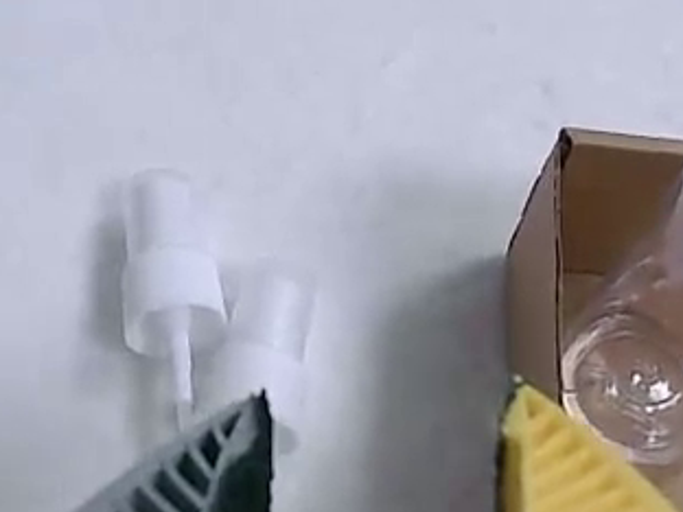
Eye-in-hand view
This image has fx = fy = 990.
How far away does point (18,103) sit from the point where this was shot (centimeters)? About 25.9 centimeters from the camera.
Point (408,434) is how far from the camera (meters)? I'd say 0.235 meters.
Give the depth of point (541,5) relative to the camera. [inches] Somewhere near 11.8 inches.
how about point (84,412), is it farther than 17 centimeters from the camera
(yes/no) Yes.
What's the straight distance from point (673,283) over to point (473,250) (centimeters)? Best guess: 7.0 centimeters.
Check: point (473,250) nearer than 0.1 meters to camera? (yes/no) No.
